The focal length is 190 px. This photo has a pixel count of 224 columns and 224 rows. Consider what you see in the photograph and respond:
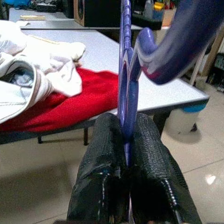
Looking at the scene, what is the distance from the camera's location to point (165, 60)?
4.9 cm

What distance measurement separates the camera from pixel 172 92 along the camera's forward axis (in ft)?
1.394

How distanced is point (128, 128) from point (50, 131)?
8.57 inches

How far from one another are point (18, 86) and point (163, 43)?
26.3 cm

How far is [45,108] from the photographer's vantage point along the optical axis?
27.6 cm

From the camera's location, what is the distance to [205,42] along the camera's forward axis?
0.041 m

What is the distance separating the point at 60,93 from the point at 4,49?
118mm

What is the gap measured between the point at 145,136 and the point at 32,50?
0.337 meters

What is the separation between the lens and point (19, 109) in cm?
23.4

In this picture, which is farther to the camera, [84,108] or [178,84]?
[178,84]

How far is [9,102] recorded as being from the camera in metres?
0.241

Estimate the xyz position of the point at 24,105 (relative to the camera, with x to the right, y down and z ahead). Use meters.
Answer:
(-0.114, -0.008, 0.239)

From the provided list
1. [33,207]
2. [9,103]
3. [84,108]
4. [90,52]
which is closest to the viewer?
[9,103]

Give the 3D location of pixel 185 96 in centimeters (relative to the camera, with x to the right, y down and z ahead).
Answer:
(16.2, -3.3, 41.4)

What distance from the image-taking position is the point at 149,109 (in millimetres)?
360

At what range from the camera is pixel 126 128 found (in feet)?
0.245

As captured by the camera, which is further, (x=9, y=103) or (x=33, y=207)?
(x=33, y=207)

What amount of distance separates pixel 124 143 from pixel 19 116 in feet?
0.721

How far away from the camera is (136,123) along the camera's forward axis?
7.7 cm

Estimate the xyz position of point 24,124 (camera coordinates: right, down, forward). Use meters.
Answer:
(-0.117, 0.017, 0.247)

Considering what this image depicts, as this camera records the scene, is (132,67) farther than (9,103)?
No

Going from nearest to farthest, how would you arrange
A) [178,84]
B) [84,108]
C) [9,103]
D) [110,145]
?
[110,145], [9,103], [84,108], [178,84]

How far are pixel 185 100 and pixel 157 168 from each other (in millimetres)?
375
